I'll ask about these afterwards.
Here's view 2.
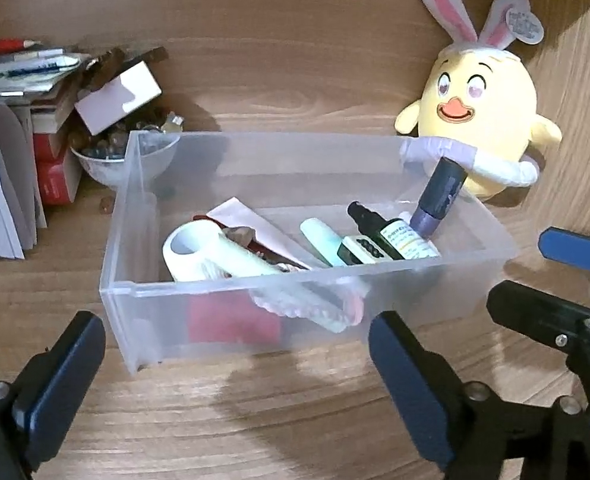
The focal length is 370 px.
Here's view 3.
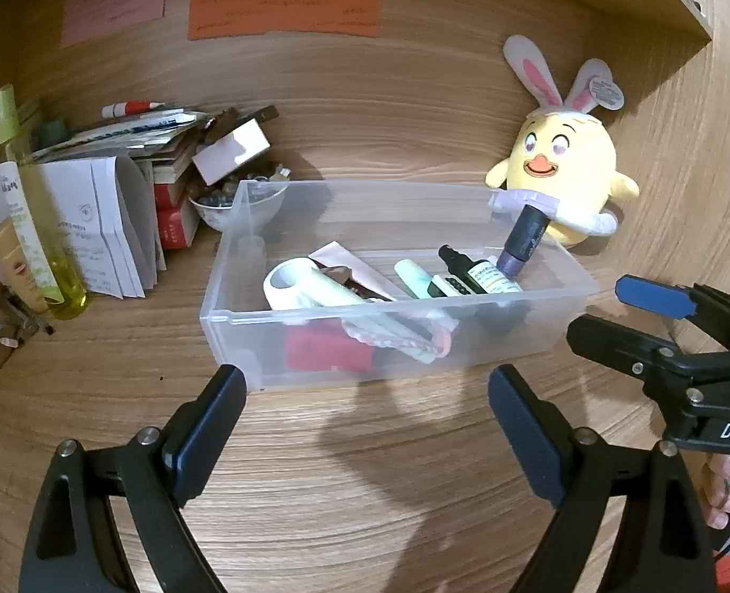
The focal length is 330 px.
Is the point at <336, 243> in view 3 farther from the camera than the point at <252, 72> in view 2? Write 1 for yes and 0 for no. 0
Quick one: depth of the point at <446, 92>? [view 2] 360mm
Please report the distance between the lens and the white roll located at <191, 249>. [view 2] 209mm
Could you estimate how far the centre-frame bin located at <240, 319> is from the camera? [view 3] 148mm
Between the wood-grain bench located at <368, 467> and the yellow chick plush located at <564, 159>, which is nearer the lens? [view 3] the wood-grain bench
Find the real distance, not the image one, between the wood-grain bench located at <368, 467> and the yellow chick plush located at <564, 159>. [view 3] 358mm
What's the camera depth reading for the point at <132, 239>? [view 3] 214mm
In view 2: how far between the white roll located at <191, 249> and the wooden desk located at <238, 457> 123mm
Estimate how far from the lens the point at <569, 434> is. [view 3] 69mm
